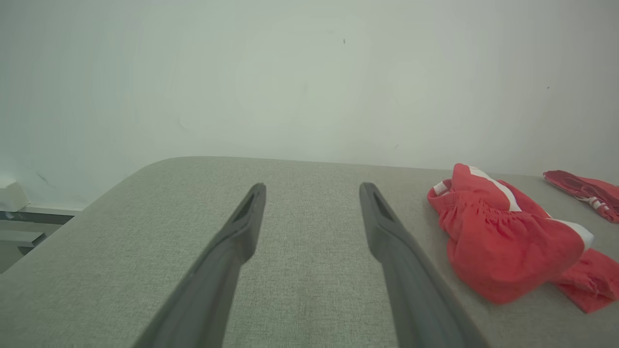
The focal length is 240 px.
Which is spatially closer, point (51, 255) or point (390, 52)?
point (51, 255)

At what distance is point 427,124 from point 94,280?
0.73m

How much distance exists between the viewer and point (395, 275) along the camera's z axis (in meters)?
0.07

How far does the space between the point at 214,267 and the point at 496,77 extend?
0.79 meters

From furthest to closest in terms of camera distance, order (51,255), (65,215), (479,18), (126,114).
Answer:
1. (65,215)
2. (126,114)
3. (479,18)
4. (51,255)

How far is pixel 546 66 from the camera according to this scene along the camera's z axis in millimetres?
580

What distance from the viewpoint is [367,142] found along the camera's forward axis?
0.65 meters

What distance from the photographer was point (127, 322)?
18.8cm

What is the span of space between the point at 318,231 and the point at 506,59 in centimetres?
67.6

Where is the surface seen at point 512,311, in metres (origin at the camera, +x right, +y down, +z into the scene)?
(0.198, 0.125, 0.220)

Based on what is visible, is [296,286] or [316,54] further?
[316,54]

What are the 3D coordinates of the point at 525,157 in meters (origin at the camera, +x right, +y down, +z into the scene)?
(0.651, -0.081, 0.689)

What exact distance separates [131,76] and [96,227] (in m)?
0.46

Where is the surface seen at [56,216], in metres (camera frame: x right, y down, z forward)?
(-0.849, 0.106, 0.736)

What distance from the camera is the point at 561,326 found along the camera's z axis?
20.9cm

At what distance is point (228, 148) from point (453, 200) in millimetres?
557

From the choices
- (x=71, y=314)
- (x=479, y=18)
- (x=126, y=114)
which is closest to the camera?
(x=71, y=314)

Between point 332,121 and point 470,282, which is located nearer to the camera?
point 470,282

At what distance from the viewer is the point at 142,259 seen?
0.798 feet

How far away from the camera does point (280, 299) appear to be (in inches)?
8.50

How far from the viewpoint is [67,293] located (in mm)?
206

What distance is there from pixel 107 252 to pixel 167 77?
48.4cm

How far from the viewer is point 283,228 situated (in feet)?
0.95
